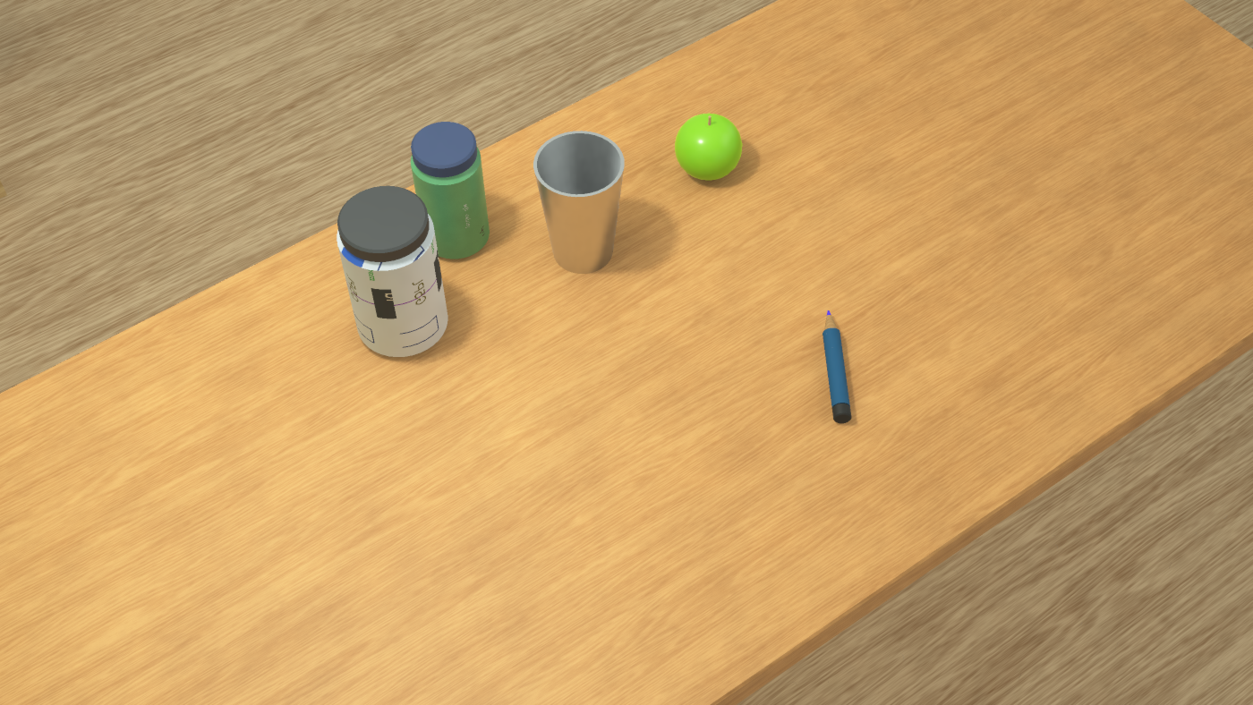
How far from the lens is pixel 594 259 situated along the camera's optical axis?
143.3 cm

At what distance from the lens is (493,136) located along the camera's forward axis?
2.492 m

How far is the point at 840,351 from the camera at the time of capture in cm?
137.7

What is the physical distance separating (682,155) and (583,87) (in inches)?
43.42

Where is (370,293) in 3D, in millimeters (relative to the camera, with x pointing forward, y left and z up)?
(1321, 210, 48)

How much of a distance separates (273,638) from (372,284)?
0.292 meters

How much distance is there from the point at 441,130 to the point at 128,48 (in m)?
1.428

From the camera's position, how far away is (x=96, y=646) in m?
1.229

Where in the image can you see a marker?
(836, 371)

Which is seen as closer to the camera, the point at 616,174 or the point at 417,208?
the point at 417,208

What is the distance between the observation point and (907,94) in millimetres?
1583

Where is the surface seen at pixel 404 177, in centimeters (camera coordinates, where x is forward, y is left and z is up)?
(244.1, 33.6, 26.6)

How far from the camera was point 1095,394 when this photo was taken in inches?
53.64

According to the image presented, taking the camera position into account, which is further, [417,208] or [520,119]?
[520,119]

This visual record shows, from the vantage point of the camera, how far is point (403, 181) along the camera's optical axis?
2437 millimetres

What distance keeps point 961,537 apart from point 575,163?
464mm

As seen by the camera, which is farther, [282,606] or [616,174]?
[616,174]

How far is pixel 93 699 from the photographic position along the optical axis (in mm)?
1203
